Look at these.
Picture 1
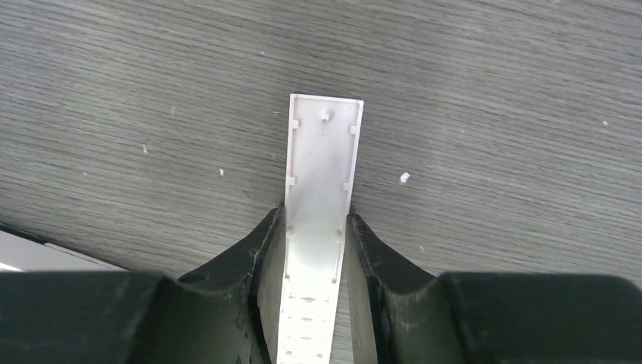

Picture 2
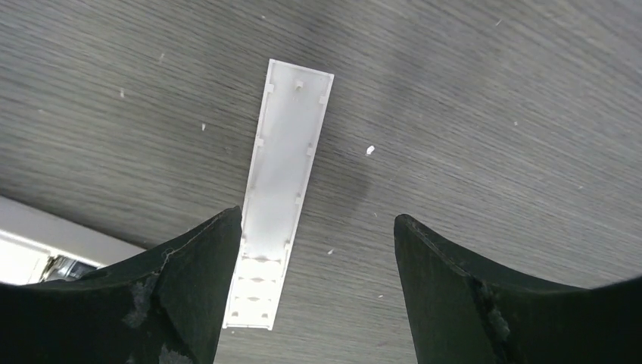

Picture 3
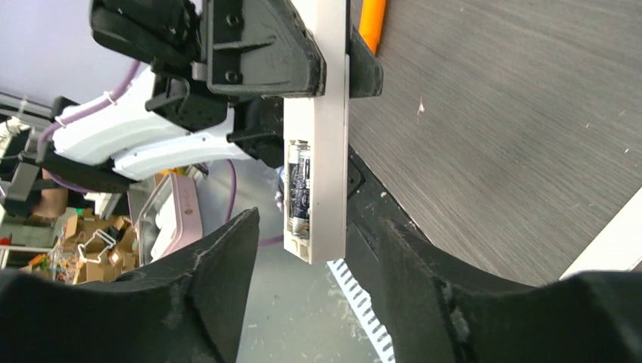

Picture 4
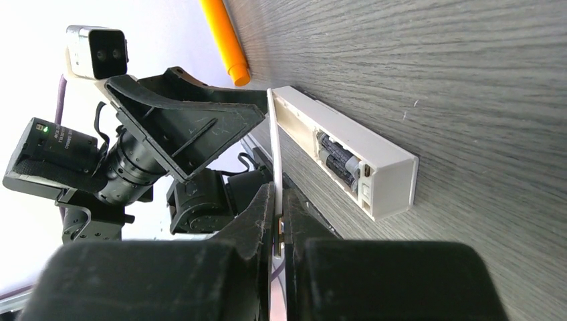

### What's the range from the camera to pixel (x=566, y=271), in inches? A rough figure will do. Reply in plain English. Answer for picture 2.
About 9 inches.

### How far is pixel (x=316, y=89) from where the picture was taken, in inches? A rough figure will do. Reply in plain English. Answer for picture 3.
About 5 inches.

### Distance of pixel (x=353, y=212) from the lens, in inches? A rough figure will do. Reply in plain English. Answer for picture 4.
About 8 inches from the camera.

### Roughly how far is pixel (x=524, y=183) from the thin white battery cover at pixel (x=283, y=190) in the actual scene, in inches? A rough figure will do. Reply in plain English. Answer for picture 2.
About 6 inches.

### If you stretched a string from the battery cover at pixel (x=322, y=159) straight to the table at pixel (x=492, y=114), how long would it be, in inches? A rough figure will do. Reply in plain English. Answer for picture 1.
That's roughly 3 inches.

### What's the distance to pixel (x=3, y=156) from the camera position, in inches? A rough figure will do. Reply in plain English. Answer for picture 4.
Maybe 23 inches.

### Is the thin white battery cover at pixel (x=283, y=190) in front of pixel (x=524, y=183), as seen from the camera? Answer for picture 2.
yes

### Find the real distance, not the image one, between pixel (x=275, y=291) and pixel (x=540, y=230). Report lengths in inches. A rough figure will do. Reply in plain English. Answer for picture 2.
About 7 inches.

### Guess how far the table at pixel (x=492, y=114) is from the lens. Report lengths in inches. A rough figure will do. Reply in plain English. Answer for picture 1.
Approximately 5 inches.

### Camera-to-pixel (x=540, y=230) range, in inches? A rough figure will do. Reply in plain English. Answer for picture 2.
8 inches or so.

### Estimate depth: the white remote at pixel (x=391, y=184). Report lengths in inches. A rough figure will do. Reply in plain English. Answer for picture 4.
About 5 inches from the camera.

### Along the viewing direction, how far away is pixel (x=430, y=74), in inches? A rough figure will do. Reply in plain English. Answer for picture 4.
Looks like 4 inches.

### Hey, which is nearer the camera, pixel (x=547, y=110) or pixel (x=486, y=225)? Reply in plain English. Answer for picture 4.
Pixel (x=547, y=110).

